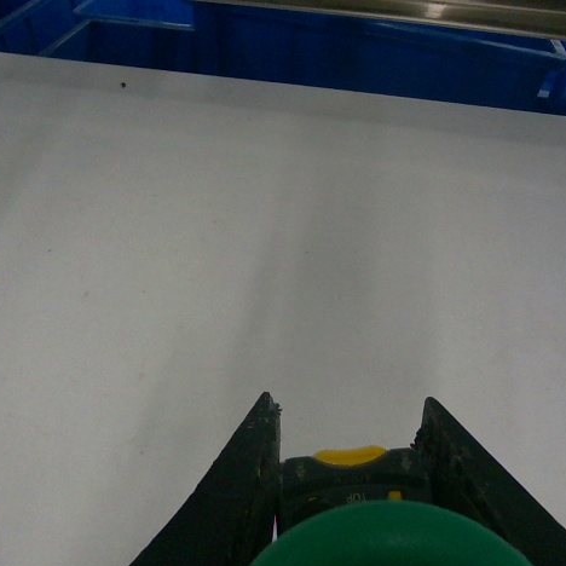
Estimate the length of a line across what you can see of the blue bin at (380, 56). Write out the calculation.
Physical span ≈ 46.6 cm
Edge pixels: (197, 36), (547, 76)
Span in the image = √((547 - 197)² + (76 - 36)²) = 352 px
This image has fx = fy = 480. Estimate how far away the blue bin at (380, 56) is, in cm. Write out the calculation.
Depth = focal length × physical span / span in the image = 480 × 46.6 / 352 = 63.5 cm
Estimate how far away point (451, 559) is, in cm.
6.5
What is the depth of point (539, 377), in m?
0.254
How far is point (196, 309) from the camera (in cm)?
27.2
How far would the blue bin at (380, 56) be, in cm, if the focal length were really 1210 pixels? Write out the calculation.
Depth = focal length × physical span / span in the image = 1210 × 46.6 / 352 = 160.2 cm
